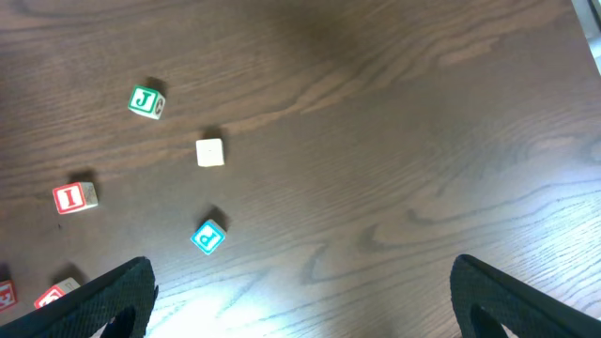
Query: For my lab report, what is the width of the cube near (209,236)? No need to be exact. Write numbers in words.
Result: thirty-one millimetres
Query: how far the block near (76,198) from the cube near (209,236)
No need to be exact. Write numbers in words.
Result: one hundred fifty-eight millimetres
